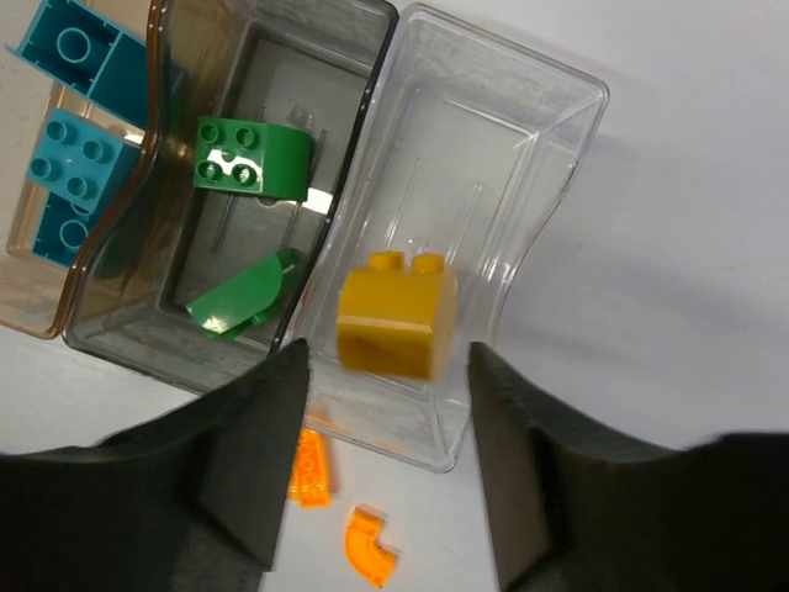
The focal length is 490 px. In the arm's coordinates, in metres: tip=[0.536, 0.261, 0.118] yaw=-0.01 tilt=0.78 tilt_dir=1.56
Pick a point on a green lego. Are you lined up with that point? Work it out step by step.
Green lego: at (259, 159)
Where the gripper would land, going straight down: (387, 348)
Gap right in the picture ≈ -0.060 m
Gap up in the picture ≈ 0.071 m
Picture right, in the arm's axes = (cos(yaw), sin(yaw)) = (cos(-0.01), sin(-0.01)) = (1.000, -0.010)
Picture up, in the arm's axes = (-sin(yaw), cos(yaw)) = (0.010, 1.000)
Move = gap right · picture right + gap up · picture up = -0.060 · (1.000, -0.010) + 0.071 · (0.010, 1.000) = (-0.059, 0.072) m
Goal = tip + move = (0.536, 0.261) + (-0.059, 0.072) = (0.477, 0.333) m
Length of the move = √((-0.059)² + 0.072²) = 0.093 m
Lined up (within 0.02 m)? 0.093 ≥ 0.02, so no
